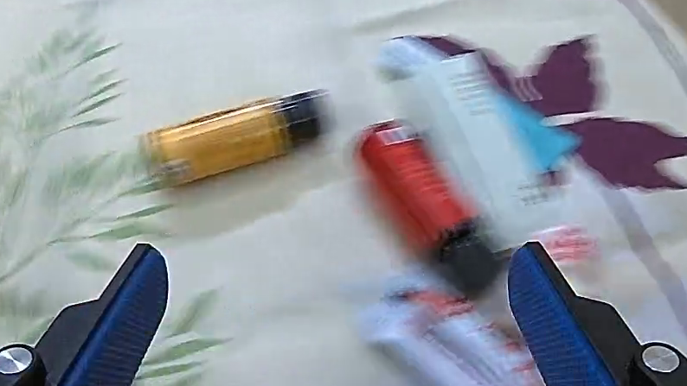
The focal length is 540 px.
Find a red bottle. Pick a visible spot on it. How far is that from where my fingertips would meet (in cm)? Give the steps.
Where the fingertips would meet: at (339, 253), depth ≈ 13.1 cm
Red bottle: at (432, 218), depth ≈ 17.2 cm
Forward = object depth - fingertip depth = 17.2 - 13.1 = 4.1 cm
Right of the fingertips ≈ 3.0 cm
Down from the fingertips ≈ -0.1 cm
Total distance = √(forward² + right² + down²) = √(4.1² + 3.0² + (-0.1)²) = 5.1 cm
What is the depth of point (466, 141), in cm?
20.1
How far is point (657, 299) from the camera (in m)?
0.159
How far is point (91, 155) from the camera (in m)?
0.223
